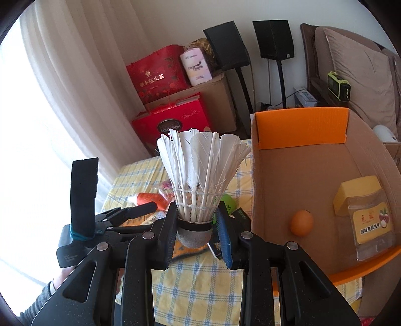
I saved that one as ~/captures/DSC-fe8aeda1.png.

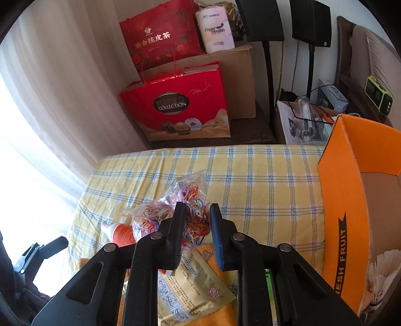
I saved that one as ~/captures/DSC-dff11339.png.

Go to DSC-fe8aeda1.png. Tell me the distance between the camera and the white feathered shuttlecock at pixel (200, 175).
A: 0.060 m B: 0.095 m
B: 0.095 m
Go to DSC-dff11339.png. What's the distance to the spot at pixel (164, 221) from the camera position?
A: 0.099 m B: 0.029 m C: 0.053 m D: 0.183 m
A: 0.099 m
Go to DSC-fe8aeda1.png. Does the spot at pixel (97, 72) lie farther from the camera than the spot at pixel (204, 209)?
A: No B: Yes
B: Yes
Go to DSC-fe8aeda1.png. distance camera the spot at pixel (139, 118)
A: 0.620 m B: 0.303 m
A: 0.620 m
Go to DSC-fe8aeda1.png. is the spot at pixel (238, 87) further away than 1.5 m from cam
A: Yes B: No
B: No
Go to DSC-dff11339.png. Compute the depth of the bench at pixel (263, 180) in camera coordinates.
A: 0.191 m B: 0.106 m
A: 0.191 m
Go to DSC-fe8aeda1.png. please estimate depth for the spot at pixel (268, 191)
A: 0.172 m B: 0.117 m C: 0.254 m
C: 0.254 m
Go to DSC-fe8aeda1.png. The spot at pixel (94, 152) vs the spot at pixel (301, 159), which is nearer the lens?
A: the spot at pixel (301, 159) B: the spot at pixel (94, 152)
A: the spot at pixel (301, 159)
